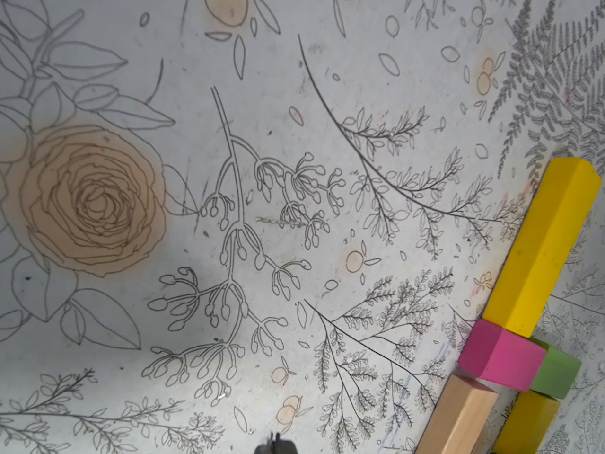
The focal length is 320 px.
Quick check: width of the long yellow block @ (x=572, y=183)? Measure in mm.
Looks like 32 millimetres.
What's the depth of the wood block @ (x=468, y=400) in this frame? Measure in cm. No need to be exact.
The wood block @ (x=468, y=400) sits about 19 centimetres away.
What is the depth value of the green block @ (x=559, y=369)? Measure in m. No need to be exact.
0.23 metres from the camera.
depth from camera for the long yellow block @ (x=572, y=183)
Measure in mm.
Somewhere near 169 millimetres.
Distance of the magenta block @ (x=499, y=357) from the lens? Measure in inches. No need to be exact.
That's 7 inches.
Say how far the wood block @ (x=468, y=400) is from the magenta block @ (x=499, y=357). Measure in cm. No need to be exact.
Best guess: 3 centimetres.
